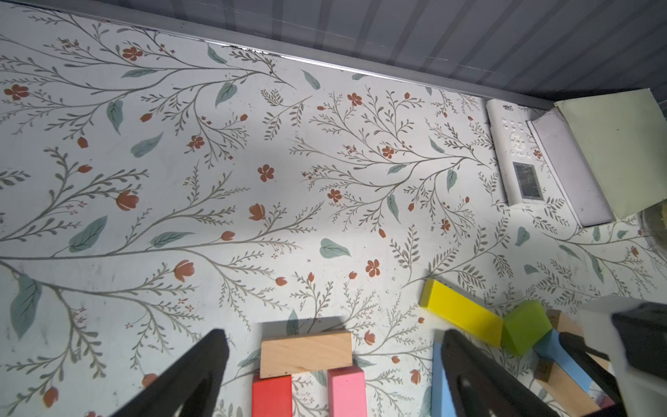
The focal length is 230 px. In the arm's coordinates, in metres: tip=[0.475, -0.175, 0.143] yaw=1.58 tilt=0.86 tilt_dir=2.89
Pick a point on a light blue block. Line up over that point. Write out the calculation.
Light blue block: at (547, 348)
Where the gripper would land: (293, 317)
Offset right in the image ≈ 0.276 m
Offset up in the image ≈ -0.036 m
Image right, in the arm's axes = (cos(yaw), sin(yaw)) = (cos(1.58), sin(1.58)) = (-0.009, 1.000)
Image up, in the arm's axes = (-sin(yaw), cos(yaw)) = (-1.000, -0.009)
Move = offset right × image right + offset up × image up = 0.276 × (-0.009, 1.000) + (-0.036) × (-1.000, -0.009) = (0.034, 0.276) m
Target = tip + move = (0.475, -0.175) + (0.034, 0.276) = (0.509, 0.101) m
Length of the move = √(0.034² + 0.276²) = 0.278 m
Lined up before moving (within 0.02 m)? 0.278 ≥ 0.02, so no
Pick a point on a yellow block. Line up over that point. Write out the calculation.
Yellow block: at (443, 301)
Where the gripper would land: (293, 317)
Offset right in the image ≈ 0.148 m
Offset up in the image ≈ 0.011 m
Image right, in the arm's axes = (cos(yaw), sin(yaw)) = (cos(1.58), sin(1.58)) = (-0.009, 1.000)
Image up, in the arm's axes = (-sin(yaw), cos(yaw)) = (-1.000, -0.009)
Move = offset right × image right + offset up × image up = 0.148 × (-0.009, 1.000) + 0.011 × (-1.000, -0.009) = (-0.012, 0.148) m
Target = tip + move = (0.475, -0.175) + (-0.012, 0.148) = (0.463, -0.027) m
Length of the move = √((-0.012)² + 0.148²) = 0.148 m
Lined up before moving (within 0.02 m)? 0.148 ≥ 0.02, so no
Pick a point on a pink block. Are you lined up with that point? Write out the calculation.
Pink block: at (346, 379)
Where the gripper would land: (293, 317)
Offset right in the image ≈ 0.044 m
Offset up in the image ≈ -0.044 m
Image right, in the arm's axes = (cos(yaw), sin(yaw)) = (cos(1.58), sin(1.58)) = (-0.009, 1.000)
Image up, in the arm's axes = (-sin(yaw), cos(yaw)) = (-1.000, -0.009)
Move = offset right × image right + offset up × image up = 0.044 × (-0.009, 1.000) + (-0.044) × (-1.000, -0.009) = (0.044, 0.044) m
Target = tip + move = (0.475, -0.175) + (0.044, 0.044) = (0.519, -0.131) m
Length of the move = √(0.044² + 0.044²) = 0.062 m
Lined up (within 0.02 m)? 0.062 ≥ 0.02, so no
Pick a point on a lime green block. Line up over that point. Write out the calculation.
Lime green block: at (526, 325)
Where the gripper would land: (293, 317)
Offset right in the image ≈ 0.252 m
Offset up in the image ≈ -0.012 m
Image right, in the arm's axes = (cos(yaw), sin(yaw)) = (cos(1.58), sin(1.58)) = (-0.009, 1.000)
Image up, in the arm's axes = (-sin(yaw), cos(yaw)) = (-1.000, -0.009)
Move = offset right × image right + offset up × image up = 0.252 × (-0.009, 1.000) + (-0.012) × (-1.000, -0.009) = (0.010, 0.252) m
Target = tip + move = (0.475, -0.175) + (0.010, 0.252) = (0.485, 0.077) m
Length of the move = √(0.010² + 0.252²) = 0.252 m
Lined up before moving (within 0.02 m)? 0.252 ≥ 0.02, so no
